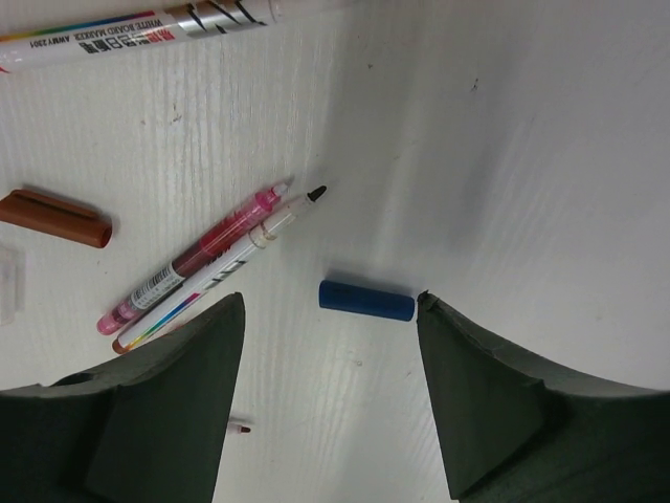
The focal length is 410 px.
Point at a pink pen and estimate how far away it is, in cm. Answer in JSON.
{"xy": [257, 209], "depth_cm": 15.6}
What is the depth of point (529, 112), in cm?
13.9
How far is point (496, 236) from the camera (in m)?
0.163
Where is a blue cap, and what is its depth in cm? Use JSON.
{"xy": [336, 296], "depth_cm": 17.3}
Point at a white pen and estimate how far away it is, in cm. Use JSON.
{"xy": [196, 287], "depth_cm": 17.5}
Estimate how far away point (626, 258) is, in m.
0.165
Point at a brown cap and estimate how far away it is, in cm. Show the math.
Location: (24, 209)
Endpoints: (51, 234), (60, 201)
Apparent span = √((60 - 51)² + (234 - 201)²) = 34 px
Actual span ≈ 1.4 cm
Distance from the camera = focal length · actual span / apparent span = 410 · 1.4 / 34 = 16.9 cm
